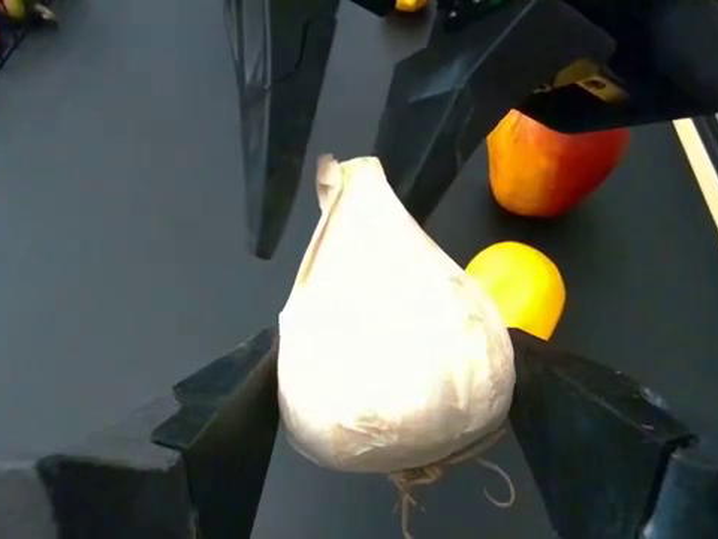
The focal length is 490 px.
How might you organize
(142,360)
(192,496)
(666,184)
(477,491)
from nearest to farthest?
(192,496), (477,491), (142,360), (666,184)

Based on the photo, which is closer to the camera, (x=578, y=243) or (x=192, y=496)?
(x=192, y=496)

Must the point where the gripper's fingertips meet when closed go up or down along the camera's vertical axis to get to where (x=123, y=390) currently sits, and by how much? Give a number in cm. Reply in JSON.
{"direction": "down", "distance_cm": 4.4}

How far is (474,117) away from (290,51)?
0.046 metres

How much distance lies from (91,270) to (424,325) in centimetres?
27.1

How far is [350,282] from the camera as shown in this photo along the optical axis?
0.091m

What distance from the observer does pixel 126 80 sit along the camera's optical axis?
0.388 m

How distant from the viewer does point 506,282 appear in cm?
23.8

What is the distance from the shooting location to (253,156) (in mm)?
107

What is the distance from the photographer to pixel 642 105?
137mm

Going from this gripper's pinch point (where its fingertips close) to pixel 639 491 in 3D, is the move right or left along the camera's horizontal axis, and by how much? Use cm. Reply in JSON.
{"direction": "right", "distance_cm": 2.9}

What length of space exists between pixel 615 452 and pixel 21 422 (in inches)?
10.92

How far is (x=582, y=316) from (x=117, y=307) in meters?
0.269

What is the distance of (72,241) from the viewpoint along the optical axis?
0.302 meters

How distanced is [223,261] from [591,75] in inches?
8.96

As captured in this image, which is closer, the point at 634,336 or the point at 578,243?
the point at 634,336

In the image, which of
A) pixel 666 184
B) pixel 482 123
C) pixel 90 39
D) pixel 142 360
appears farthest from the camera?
pixel 90 39

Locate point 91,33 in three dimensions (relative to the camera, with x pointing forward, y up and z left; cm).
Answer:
(42.1, 20.8, 23.6)

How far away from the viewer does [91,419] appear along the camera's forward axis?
0.798ft

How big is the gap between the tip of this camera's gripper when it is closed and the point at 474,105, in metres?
0.062

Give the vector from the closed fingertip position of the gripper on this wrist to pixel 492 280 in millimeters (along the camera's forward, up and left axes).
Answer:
(130, 15, -58)

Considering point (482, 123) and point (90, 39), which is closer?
point (482, 123)

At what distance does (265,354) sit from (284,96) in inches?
2.10

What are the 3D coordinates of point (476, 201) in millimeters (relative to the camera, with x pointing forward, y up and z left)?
(323, 45, -77)

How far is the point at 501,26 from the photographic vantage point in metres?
0.108

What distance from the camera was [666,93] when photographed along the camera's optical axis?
0.127 meters

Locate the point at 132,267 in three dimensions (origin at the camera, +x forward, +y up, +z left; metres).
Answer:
(0.293, 0.001, 0.139)
